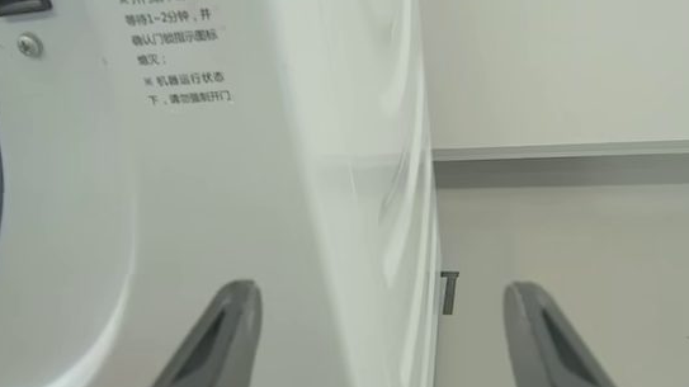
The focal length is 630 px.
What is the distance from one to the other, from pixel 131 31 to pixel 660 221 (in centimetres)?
75.3

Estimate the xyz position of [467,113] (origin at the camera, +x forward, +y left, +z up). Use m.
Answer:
(0.820, -0.158, 0.103)

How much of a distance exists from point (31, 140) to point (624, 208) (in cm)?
74.9

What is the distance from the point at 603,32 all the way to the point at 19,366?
683 millimetres

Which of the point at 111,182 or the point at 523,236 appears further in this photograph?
the point at 523,236

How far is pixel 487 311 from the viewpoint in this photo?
26.97 inches

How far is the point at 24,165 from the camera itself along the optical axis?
249mm

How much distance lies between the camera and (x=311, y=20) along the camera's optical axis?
0.212 m

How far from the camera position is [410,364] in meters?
0.425

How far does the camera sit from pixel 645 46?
0.735m

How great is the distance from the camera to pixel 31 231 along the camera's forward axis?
0.875 feet

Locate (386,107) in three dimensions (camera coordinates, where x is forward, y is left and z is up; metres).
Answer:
(0.371, -0.024, 0.050)

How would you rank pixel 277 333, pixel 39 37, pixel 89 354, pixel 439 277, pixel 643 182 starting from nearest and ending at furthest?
pixel 39 37 → pixel 277 333 → pixel 89 354 → pixel 439 277 → pixel 643 182

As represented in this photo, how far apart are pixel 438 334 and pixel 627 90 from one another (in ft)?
1.267

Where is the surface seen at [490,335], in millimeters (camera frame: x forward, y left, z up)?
(655, -154, -152)

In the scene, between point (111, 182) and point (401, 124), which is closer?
point (111, 182)

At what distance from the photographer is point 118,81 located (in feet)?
0.663

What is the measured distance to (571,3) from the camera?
0.720 metres

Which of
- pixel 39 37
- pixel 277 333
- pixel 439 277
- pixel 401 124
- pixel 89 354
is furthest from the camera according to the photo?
pixel 439 277

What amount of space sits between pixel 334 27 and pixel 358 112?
0.169 ft

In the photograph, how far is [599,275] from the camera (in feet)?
2.332

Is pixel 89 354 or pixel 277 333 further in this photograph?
pixel 89 354

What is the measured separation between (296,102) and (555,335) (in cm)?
13.0
